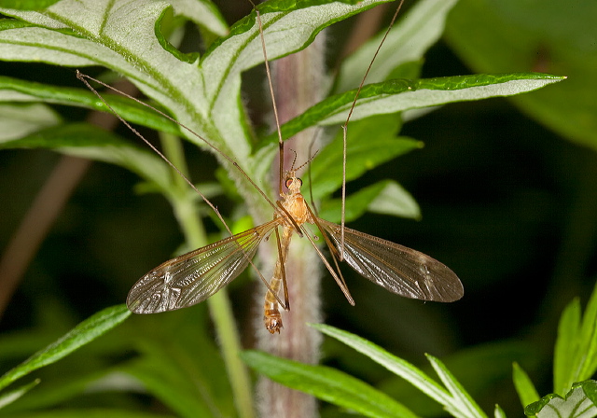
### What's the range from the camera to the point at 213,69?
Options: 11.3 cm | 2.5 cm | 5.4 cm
11.3 cm

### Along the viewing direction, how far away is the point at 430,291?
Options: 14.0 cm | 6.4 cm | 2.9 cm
14.0 cm

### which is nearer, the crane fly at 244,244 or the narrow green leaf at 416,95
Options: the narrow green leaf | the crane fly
the narrow green leaf

